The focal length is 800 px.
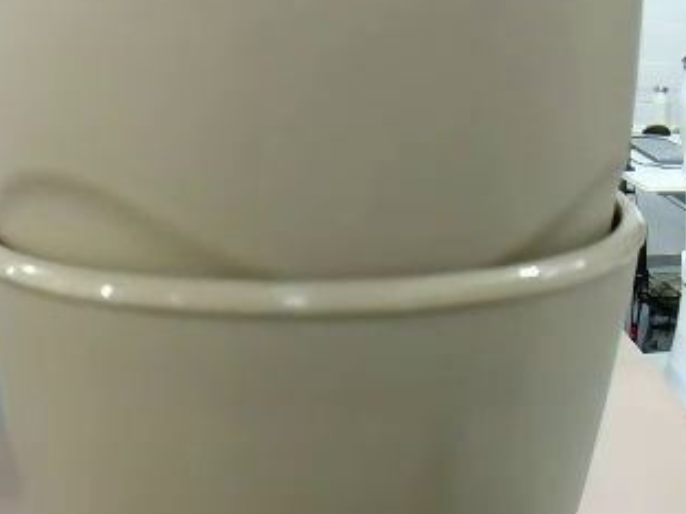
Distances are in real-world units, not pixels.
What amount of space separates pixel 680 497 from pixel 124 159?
0.538m

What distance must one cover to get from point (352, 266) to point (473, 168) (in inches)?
0.48

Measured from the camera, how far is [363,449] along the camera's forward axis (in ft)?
0.214

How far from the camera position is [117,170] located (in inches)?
2.36

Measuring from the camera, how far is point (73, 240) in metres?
0.064

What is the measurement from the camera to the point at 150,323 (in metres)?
0.061

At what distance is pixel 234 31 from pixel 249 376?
0.027m

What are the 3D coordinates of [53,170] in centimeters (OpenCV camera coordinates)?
(-2.3, -0.7, 6.2)

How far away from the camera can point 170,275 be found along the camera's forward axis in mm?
62

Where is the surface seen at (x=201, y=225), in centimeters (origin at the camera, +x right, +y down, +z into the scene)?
(-1.1, -0.3, 6.0)

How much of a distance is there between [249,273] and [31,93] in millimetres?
23

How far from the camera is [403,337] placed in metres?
0.062

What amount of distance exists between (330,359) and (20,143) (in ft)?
0.103

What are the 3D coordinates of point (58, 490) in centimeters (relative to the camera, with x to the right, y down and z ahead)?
(-2.8, 2.3, 7.3)

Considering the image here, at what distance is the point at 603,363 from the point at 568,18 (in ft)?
0.111

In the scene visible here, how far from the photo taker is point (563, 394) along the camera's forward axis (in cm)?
7.2

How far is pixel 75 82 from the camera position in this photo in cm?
5.8

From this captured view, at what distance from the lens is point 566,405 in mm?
73
